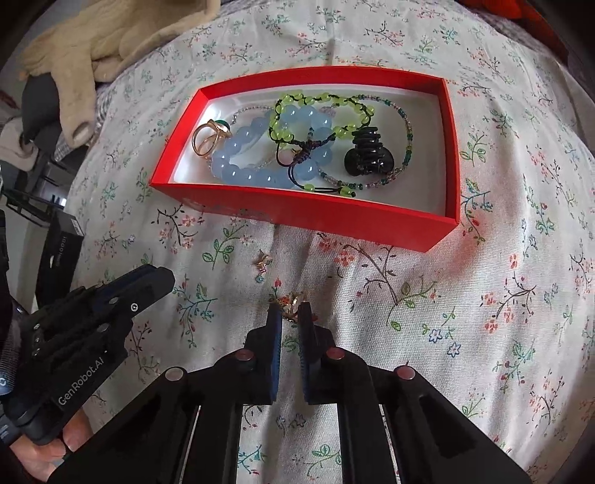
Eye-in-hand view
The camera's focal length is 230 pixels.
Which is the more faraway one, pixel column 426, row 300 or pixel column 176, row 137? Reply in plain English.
Comparing pixel column 176, row 137 and pixel column 426, row 300, the more distant object is pixel column 176, row 137.
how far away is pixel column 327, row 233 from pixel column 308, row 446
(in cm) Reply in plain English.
The estimated distance from pixel column 327, row 233 to pixel column 308, row 446 is 14.1 centimetres.
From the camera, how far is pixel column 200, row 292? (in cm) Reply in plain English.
From the look of it, pixel column 200, row 292 is 16.3 centimetres from the camera.
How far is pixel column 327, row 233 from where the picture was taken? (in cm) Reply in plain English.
Looking through the camera, pixel column 327, row 233 is about 14.5 centimetres away.
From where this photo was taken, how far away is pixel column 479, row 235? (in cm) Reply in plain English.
From the lens, pixel column 479, row 235 is about 10.9 centimetres away.
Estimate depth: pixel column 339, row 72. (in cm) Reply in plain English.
Measured from the camera, pixel column 339, row 72 is 10.6 centimetres away.
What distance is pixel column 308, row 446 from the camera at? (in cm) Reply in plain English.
In camera coordinates, pixel column 308, row 446 has a depth of 10.5 centimetres.
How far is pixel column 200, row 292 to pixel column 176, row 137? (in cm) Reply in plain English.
In the real scene, pixel column 200, row 292 and pixel column 176, row 137 are separated by 12.1 centimetres, point to point.
